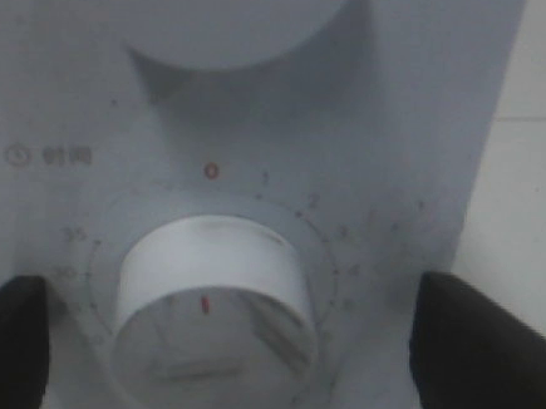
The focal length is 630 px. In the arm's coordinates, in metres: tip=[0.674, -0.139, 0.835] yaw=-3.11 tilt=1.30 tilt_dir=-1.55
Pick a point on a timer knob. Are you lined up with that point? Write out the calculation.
Timer knob: at (211, 301)
Where the gripper would land if lowered straight down: (230, 321)
Error right in the picture ≈ -0.004 m
Error up in the picture ≈ -0.009 m (measured in the arm's xy plane; from this camera angle, the point appears above the landing spot)
Picture right, in the arm's axes = (cos(yaw), sin(yaw)) = (cos(-3.11), sin(-3.11)) = (-1.000, -0.032)
Picture up, in the arm's axes = (-sin(yaw), cos(yaw)) = (0.032, -1.000)
Move = error right × picture right + error up × picture up = -0.004 × (-1.000, -0.032) + (-0.009) × (0.032, -1.000) = (0.004, 0.009) m
Goal = tip + move = (0.674, -0.139) + (0.004, 0.009) = (0.678, -0.130) m
Distance to move = √(0.004² + 0.009²) = 0.010 m
Lined up (within 0.02 m)? 0.010 < 0.02, so yes
